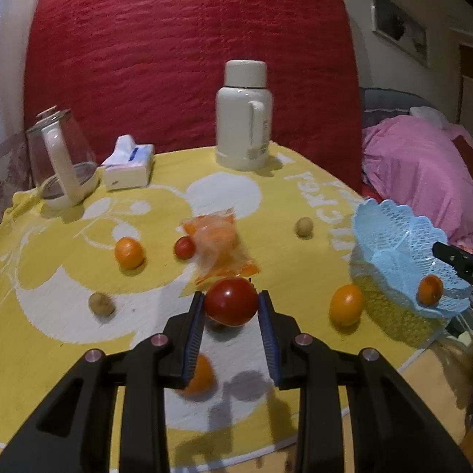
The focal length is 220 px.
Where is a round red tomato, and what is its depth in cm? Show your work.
Pixel: (230, 305)
Edge pixels: (204, 301), (258, 301)
Size in pixels = 258 - 204 = 54 px
Real size: about 2.7 cm
Depth = focal length * real size / size in pixels = 220 * 2.7 / 54 = 11.0 cm
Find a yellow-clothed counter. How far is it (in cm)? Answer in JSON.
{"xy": [51, 327], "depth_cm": 18.5}
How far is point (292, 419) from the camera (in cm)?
13.5
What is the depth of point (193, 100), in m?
0.80
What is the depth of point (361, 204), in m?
0.28
